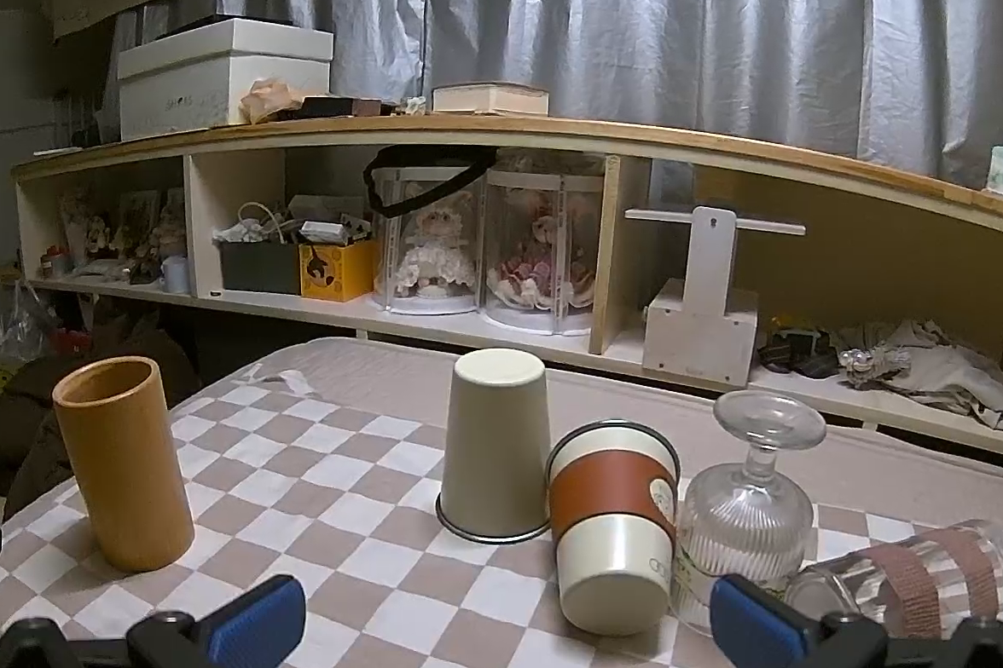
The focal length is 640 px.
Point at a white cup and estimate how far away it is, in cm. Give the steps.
Location: (615, 471)
Edges: (553, 528), (673, 528)
Size in pixels = 673 - 553 = 120 px
Real size: about 6.6 cm
Distance = focal length * real size / size in pixels = 640 * 6.6 / 120 = 35.2 cm
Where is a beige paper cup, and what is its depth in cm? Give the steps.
Location: (491, 498)
Edges: (491, 543), (497, 349)
Size in pixels = sqrt((497 - 491)^2 + (543 - 349)^2) = 194 px
Real size: about 12.5 cm
Distance = focal length * real size / size in pixels = 640 * 12.5 / 194 = 41.2 cm
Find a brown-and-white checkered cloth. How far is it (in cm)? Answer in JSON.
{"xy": [435, 636], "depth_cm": 32.9}
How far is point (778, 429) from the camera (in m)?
0.296
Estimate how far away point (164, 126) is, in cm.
88.6
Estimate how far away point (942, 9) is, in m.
0.681
